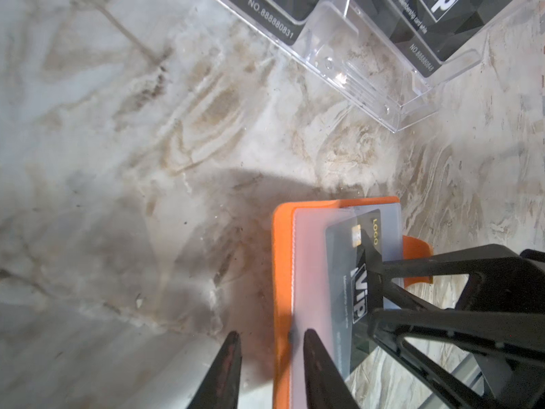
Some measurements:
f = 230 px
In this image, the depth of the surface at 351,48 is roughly 16 centimetres.
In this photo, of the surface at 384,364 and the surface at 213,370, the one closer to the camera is the surface at 213,370.
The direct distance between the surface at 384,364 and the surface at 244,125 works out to 20 centimetres.
